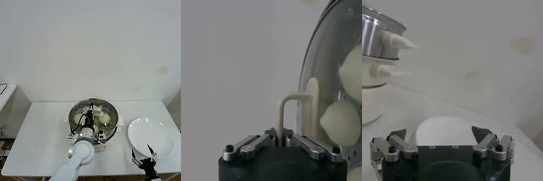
measured depth of the spot at (x=396, y=135) = 17.7 cm
distance from the plate at (x=445, y=130) to the spot at (x=541, y=167) = 23.3 cm
the spot at (x=397, y=49) / the spot at (x=431, y=62) distance = 32.9 cm
estimated 3D distance, the spot at (x=396, y=135) to the spot at (x=443, y=20) = 57.4 cm
deeper object, the spot at (x=397, y=49) vs the spot at (x=431, y=62) = The spot at (x=431, y=62)
far object the spot at (x=540, y=63) vs the plate at (x=445, y=130) = The spot at (x=540, y=63)
distance camera to the spot at (x=443, y=20) = 64.6 cm
the spot at (x=465, y=107) observed depth = 70.9 cm
